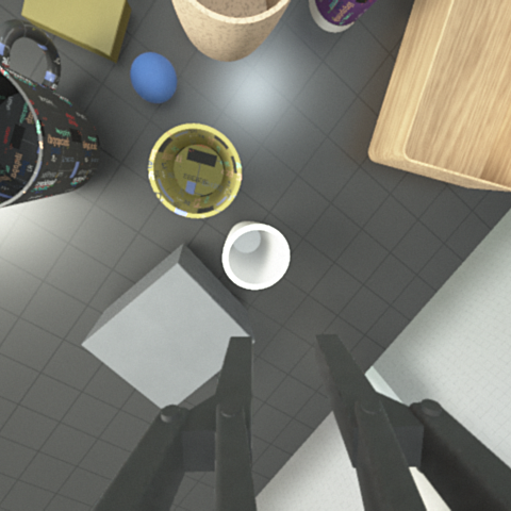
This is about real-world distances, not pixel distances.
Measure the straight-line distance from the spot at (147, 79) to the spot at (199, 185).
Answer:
approx. 103 millimetres
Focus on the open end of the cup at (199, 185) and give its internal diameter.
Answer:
approx. 61 millimetres
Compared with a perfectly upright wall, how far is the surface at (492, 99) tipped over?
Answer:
approx. 90 deg
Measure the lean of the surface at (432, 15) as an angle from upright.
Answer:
approx. 0 deg
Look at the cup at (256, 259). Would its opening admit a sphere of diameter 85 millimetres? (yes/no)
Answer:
no
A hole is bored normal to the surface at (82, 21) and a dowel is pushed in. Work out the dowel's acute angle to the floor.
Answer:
approx. 90 deg
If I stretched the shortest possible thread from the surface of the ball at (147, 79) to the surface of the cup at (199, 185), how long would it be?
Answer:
approx. 38 millimetres
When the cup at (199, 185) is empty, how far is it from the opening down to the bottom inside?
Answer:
approx. 96 millimetres
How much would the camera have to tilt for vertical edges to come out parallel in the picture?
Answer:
approx. 72 deg
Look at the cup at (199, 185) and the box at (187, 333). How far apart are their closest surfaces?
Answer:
approx. 47 millimetres
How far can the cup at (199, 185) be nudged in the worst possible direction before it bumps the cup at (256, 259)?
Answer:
approx. 26 millimetres
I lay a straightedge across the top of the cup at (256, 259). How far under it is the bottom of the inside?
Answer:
approx. 74 millimetres
